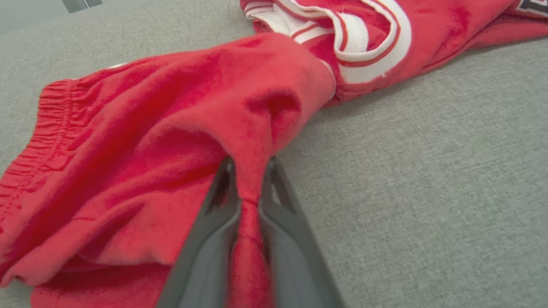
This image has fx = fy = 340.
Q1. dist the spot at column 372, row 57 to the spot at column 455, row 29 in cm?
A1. Around 6.7 centimeters

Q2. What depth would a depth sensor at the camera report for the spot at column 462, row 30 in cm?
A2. Around 20.3 centimeters

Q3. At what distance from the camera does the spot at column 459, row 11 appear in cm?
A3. Around 20.3 centimeters

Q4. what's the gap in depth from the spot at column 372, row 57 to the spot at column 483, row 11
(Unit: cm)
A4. Around 2.7 centimeters

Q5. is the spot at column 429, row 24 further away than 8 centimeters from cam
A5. Yes

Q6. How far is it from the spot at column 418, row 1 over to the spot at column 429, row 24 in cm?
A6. Around 1.8 centimeters

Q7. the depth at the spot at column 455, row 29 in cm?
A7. Around 20.2 centimeters

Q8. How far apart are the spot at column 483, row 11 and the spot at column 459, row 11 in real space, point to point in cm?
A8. Around 1.2 centimeters

